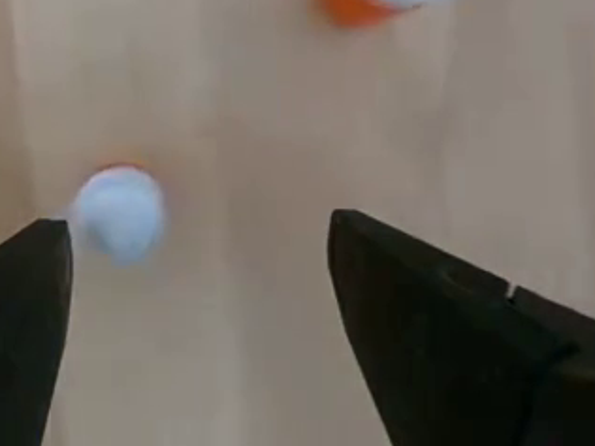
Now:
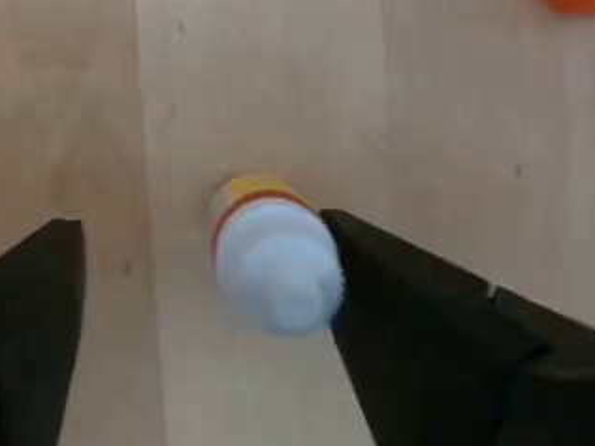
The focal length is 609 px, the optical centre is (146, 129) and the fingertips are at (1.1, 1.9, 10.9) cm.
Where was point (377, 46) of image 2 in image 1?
[201, 55]
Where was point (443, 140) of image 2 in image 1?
[256, 127]
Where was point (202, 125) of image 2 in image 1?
[70, 121]
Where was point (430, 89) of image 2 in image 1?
[243, 87]
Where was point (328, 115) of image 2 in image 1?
[167, 110]
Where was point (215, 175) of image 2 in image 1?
[85, 162]
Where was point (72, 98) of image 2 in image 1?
out of view
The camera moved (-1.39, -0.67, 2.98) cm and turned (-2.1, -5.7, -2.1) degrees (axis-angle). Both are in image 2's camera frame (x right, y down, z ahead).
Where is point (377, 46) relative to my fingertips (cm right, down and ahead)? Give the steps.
Same point in image 1: (201, 55)
Lens distortion: small
Without the rotation = (201, 55) rotated by (2.1, 5.7, 2.1) degrees = (266, 34)
Parallax in x = 266 - 377 = -111 px
Pixels from centre = 266 - 146 = 120 px
Depth = (focal length * move right - pixels from centre * move ahead) / parallax = (609 * (-1.39) - 120 * 2.98) / (-111) = (-846.51 - 357.6) / (-111) = -1204.11 / (-111) = 10.8 cm
Right of the camera = (x - centre x) * depth / focal length = (377 - 146) * 10.8 / 609 = 4.1 cm
Down from the camera = (y - centre y) * depth / focal length = (46 - 129) * 10.8 / 609 = -1.5 cm
Offset = (right, down, depth) - fingertips = (4.1, -1.5, 10.8) - (1.1, 1.9, 10.9) = (3.0, -3.4, -0.1) cm
If I closed now, would that point be between the fingertips? no
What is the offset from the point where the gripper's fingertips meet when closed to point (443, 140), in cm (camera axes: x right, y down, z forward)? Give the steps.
Same point in image 1: (256, 127)
Lens distortion: small
Without the rotation = (256, 127) rotated by (2.1, 5.7, 2.1) degrees = (320, 110)
Parallax in x = 320 - 443 = -123 px
Pixels from centre = 320 - 146 = 174 px
Depth = (focal length * move right - pixels from centre * move ahead) / parallax = (609 * (-1.39) - 174 * 2.98) / (-123) = (-846.51 - 518.52) / (-123) = -1365.03 / (-123) = 11.1 cm
Right of the camera = (x - centre x) * depth / focal length = (443 - 146) * 11.1 / 609 = 5.4 cm
Down from the camera = (y - centre y) * depth / focal length = (140 - 129) * 11.1 / 609 = 0.2 cm
Offset = (right, down, depth) - fingertips = (5.4, 0.2, 11.1) - (1.1, 1.9, 10.9) = (4.3, -1.7, 0.2) cm
If I closed now, would that point be between the fingertips? maybe
